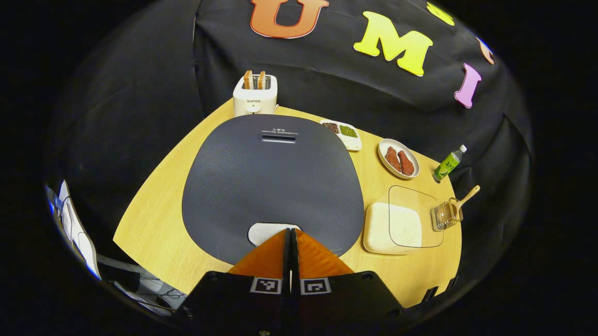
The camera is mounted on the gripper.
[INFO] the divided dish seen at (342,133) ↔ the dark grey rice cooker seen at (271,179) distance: 445 millimeters
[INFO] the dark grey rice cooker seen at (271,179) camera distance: 167 millimeters
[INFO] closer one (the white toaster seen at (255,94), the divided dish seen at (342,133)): The white toaster
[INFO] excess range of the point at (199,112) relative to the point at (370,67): 224 millimeters
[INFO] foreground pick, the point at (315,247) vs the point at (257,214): The point at (315,247)
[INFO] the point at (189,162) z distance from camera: 366 millimeters
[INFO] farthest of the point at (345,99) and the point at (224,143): The point at (345,99)
